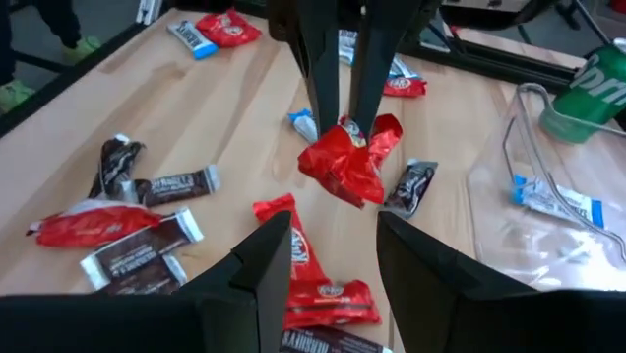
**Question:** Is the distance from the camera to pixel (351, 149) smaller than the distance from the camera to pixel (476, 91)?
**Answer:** Yes.

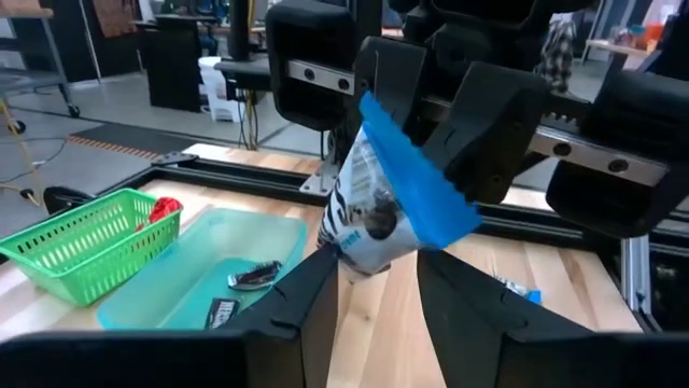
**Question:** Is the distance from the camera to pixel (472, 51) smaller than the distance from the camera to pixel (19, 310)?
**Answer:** Yes.

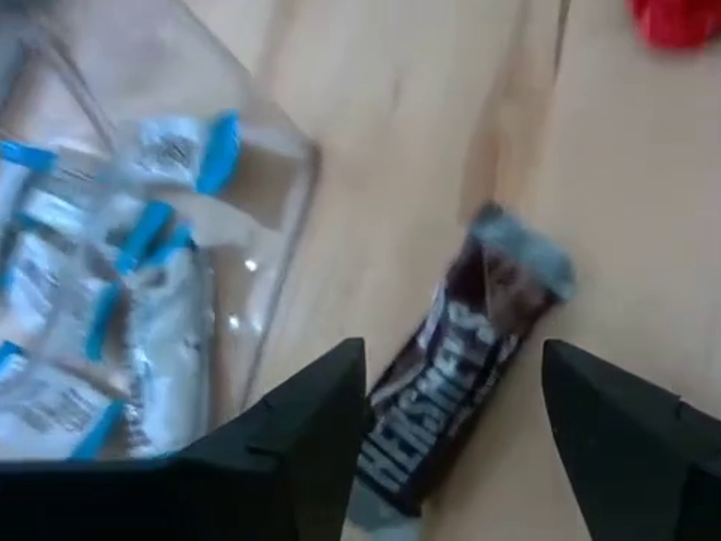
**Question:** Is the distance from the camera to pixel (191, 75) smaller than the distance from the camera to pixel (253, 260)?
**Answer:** No.

